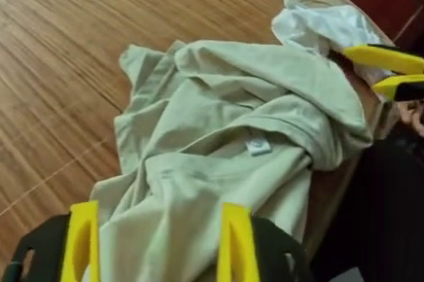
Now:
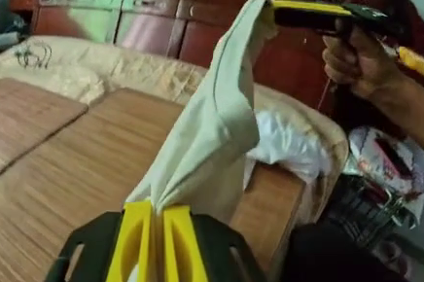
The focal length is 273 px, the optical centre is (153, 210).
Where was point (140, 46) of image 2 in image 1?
out of view
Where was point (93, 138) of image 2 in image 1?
out of view
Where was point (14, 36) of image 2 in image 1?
out of view
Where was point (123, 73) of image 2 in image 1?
out of view
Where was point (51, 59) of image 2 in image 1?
out of view
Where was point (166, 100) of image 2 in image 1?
out of view
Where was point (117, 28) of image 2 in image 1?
out of view
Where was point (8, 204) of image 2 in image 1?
out of view
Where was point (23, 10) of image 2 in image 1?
out of view
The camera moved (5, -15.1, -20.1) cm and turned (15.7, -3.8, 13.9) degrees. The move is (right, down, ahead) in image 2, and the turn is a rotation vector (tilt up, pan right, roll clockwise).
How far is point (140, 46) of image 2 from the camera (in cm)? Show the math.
Same point in image 1: out of view, so can't triangulate
Depth ≈ 107.1 cm
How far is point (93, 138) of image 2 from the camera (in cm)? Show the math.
Same point in image 1: out of view, so can't triangulate
Depth ≈ 81.9 cm
